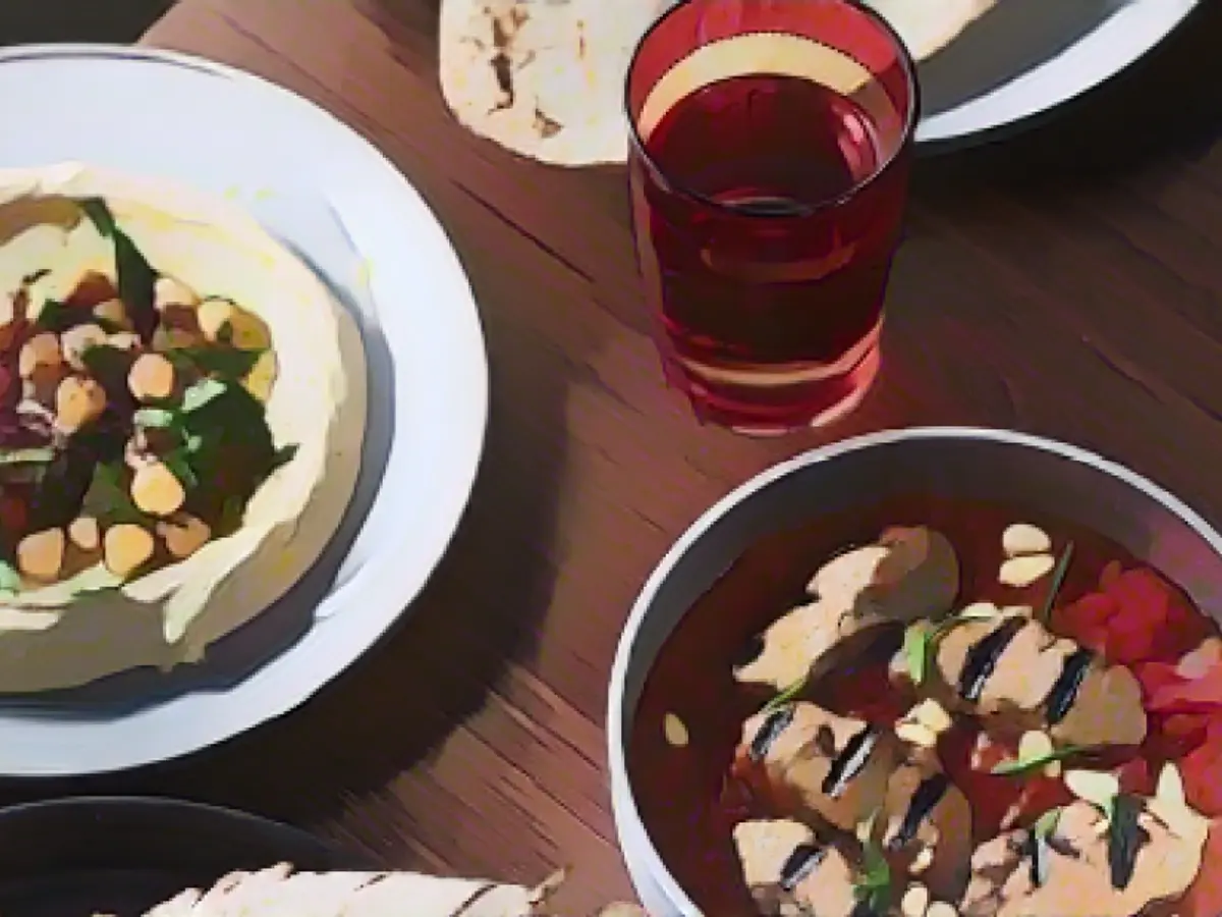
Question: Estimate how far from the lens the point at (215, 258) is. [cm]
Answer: Estimated at 71.9 centimeters.

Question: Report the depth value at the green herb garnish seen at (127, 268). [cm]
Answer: The green herb garnish seen at (127, 268) sits about 71.4 centimeters away.

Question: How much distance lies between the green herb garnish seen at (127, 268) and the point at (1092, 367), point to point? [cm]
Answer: About 25.2 centimeters apart.

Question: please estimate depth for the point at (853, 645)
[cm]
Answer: The point at (853, 645) sits about 66.6 centimeters away.

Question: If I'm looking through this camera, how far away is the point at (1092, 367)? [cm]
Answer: The camera is 72.0 centimeters from the point at (1092, 367).

